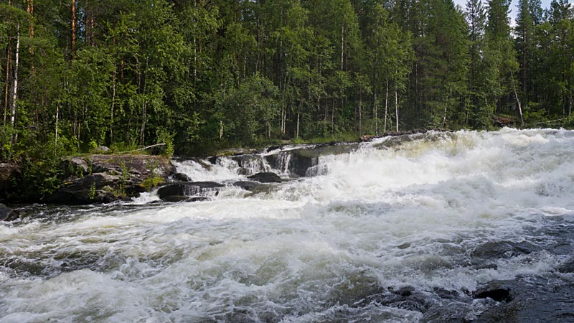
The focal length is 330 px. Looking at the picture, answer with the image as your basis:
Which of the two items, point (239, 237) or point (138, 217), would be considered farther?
point (138, 217)

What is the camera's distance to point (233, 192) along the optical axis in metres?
12.3

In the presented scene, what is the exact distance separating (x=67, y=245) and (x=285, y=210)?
534 cm

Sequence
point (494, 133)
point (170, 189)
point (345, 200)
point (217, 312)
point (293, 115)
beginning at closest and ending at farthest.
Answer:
point (217, 312) < point (345, 200) < point (170, 189) < point (494, 133) < point (293, 115)

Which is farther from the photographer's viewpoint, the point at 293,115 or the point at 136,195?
the point at 293,115

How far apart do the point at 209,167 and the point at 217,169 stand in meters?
0.36

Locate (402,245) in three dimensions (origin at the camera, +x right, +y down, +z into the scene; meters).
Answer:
(2.22, 1.62, 6.39)

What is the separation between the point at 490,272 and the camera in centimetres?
501

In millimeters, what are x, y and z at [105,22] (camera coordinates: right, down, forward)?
(-10439, -8000, 19219)

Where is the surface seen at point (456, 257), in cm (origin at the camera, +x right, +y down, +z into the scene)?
(289, 163, 568)

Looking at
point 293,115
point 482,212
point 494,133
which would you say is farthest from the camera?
point 293,115

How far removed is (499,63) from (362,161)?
2484 cm

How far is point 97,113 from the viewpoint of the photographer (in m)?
17.0

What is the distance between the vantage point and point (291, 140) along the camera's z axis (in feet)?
86.8

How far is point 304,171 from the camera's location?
16.8m

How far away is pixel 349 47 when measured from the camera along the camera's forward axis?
32469mm

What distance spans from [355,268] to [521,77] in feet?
140

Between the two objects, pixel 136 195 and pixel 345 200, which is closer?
pixel 345 200

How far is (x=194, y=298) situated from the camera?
15.0ft

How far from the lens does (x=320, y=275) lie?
519 cm

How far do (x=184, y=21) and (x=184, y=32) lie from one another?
0.72 metres

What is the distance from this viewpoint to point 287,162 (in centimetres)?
1730

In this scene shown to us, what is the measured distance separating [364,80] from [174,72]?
16876 millimetres
